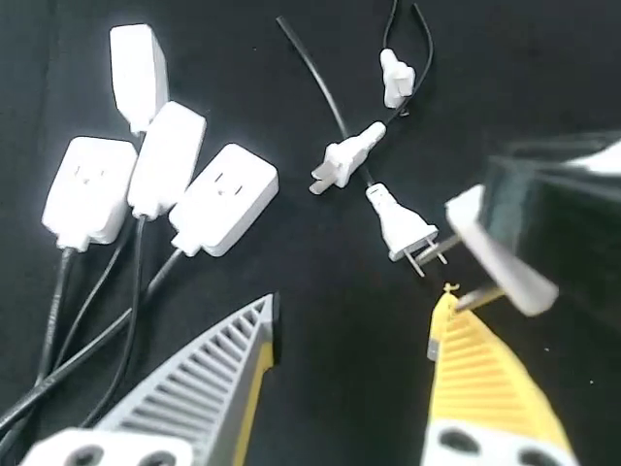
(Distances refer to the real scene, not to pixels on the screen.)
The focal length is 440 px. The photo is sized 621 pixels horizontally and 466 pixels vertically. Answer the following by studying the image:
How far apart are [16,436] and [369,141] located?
203 millimetres

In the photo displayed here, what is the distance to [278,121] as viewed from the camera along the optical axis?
0.819ft

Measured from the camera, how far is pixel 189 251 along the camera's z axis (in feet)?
0.660

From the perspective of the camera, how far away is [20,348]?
7.46 inches

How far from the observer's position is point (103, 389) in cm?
18.4

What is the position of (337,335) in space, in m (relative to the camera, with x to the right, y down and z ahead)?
(0.017, 0.049, 0.199)

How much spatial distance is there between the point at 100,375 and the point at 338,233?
0.406 ft

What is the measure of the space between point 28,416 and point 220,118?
16.7 centimetres

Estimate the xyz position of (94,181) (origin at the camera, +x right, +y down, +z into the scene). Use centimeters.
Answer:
(-9.5, -2.1, 20.5)

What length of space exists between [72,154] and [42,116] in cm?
5.4

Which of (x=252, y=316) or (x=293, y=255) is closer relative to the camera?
(x=252, y=316)

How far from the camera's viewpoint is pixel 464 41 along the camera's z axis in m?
0.286

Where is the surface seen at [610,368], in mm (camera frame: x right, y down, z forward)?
(140, 64, 199)

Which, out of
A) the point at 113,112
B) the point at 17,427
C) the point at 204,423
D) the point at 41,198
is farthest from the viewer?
the point at 113,112

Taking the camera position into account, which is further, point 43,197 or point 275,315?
point 43,197

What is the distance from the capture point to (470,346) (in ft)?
0.338

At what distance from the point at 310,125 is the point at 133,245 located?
114 millimetres

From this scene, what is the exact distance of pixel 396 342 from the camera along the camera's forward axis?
0.199 metres

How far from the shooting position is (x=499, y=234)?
0.090m

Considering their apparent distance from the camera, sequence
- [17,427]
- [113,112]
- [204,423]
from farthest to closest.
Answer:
[113,112] > [17,427] > [204,423]

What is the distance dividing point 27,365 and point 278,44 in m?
0.219

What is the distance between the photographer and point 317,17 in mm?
288

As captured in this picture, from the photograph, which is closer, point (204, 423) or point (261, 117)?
point (204, 423)
